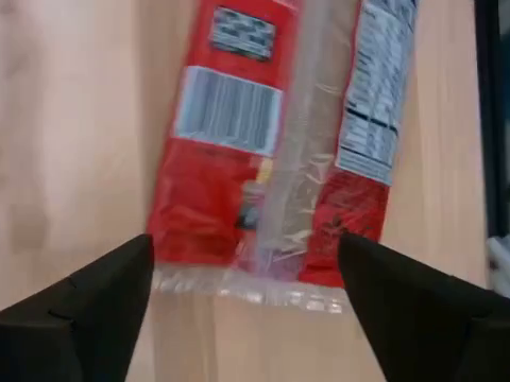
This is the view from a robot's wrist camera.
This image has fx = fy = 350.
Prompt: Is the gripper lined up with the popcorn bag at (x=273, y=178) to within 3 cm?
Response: Yep.

